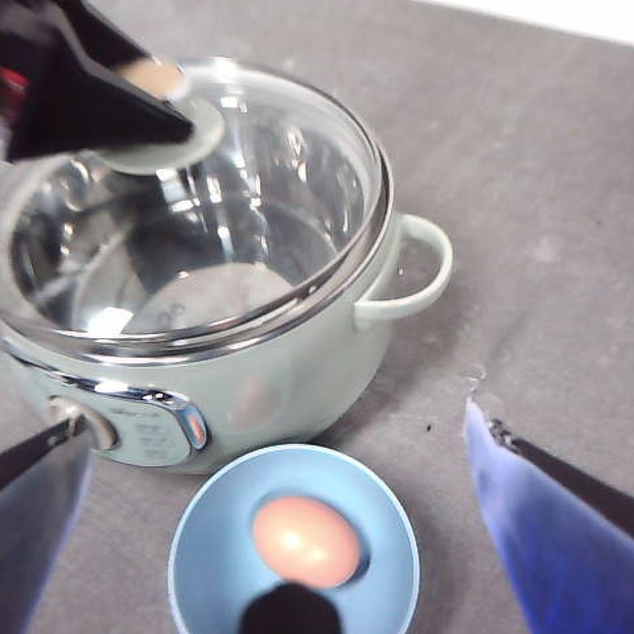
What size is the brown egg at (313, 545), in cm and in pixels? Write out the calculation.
Actual size ≈ 6.1 cm
Edge pixels: (256, 514), (355, 569)
Size in pixels = √((355 - 256)² + (569 - 514)²) = 113 px
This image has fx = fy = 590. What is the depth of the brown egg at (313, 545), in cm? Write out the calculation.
Depth = focal length × actual size / size in pixels = 590 × 6.1 / 113 = 31.8 cm
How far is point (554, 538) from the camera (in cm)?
8.1
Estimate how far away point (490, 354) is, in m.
0.413
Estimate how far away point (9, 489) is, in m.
0.078
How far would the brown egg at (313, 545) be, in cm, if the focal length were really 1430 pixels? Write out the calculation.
Depth = focal length × actual size / size in pixels = 1430 × 6.1 / 113 = 77.2 cm
